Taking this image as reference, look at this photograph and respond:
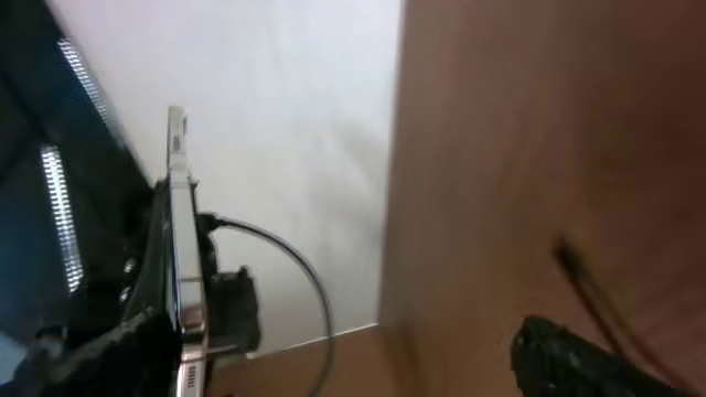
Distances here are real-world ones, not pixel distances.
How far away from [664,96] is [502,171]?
0.141 meters

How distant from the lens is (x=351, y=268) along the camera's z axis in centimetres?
82.8

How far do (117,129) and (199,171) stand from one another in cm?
11.9

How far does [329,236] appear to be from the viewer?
0.728 m

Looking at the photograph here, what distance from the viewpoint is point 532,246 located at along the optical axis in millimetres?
281

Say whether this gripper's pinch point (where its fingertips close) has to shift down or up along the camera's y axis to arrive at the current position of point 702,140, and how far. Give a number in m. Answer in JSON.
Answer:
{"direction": "up", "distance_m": 0.060}

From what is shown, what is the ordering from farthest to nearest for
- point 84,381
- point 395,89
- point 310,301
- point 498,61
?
point 310,301 > point 395,89 > point 498,61 > point 84,381

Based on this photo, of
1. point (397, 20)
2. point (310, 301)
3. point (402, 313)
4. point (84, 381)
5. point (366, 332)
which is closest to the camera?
point (84, 381)

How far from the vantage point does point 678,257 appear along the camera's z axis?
0.172 m

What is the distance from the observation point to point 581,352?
0.070 metres

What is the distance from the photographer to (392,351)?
0.883 meters

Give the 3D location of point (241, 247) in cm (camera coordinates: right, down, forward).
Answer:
(-20.9, 9.7, 68.7)

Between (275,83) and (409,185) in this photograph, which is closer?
(275,83)

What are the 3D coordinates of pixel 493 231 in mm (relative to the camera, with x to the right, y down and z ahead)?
(134, 32, 334)

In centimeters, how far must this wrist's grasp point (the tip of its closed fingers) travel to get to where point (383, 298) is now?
81.5

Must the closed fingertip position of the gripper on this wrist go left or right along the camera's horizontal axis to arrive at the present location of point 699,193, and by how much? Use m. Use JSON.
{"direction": "right", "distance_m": 0.157}

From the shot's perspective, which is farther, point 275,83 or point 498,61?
point 275,83

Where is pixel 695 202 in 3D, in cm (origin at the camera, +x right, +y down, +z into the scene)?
(15.7, 0.2, 16.1)

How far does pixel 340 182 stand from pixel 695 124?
503 millimetres

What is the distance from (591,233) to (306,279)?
668 mm

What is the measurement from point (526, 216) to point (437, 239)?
0.648 ft

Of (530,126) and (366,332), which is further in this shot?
(366,332)

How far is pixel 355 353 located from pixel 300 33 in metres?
0.844

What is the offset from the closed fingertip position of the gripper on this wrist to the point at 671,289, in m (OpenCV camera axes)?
(0.162, 0.012, 0.084)

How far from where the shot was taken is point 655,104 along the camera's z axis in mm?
171

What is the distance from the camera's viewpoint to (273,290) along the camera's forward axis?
0.816 m

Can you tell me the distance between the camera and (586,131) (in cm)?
21.3
